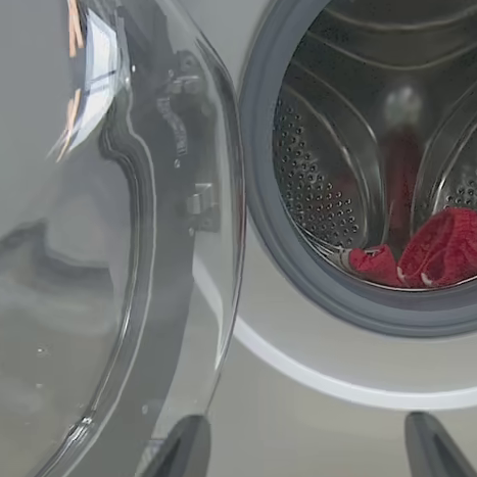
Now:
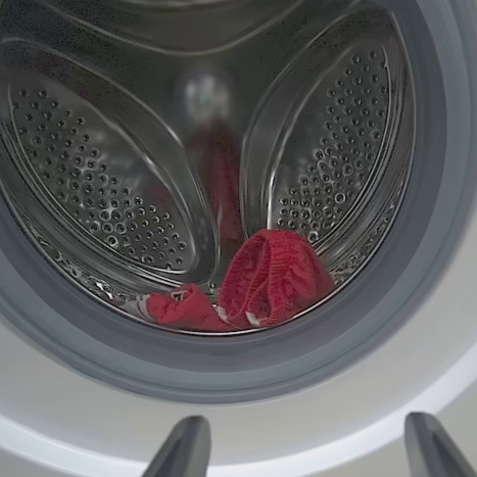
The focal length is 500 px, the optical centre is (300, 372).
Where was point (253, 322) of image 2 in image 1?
[425, 281]
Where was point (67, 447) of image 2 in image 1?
[275, 351]
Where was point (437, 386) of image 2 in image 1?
out of view
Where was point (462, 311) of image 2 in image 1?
out of view
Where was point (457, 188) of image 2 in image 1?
out of view
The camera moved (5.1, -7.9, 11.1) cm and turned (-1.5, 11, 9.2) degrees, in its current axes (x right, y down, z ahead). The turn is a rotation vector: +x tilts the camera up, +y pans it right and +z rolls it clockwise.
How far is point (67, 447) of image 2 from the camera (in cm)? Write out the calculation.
Match in image 1: (275, 351)
Lens distortion: small
Without the rotation = (275, 351) rotated by (1.5, -11, -9.2) degrees = (173, 349)
Disparity in x = 173 - 67 = 106 px
Pixels from centre = 173 - 300 = -127 px
Depth = (focal length * move right - pixels from centre * move ahead) / disparity = (500 * 5.1 - (-127) * 11.1) / 106 = (2550 - (-1409.7)) / 106 = 3959.7 / 106 = 37.4 cm
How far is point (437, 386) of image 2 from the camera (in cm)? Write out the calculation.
Match in image 1: out of view, so can't triangulate
Estimated depth ≈ 40.0 cm
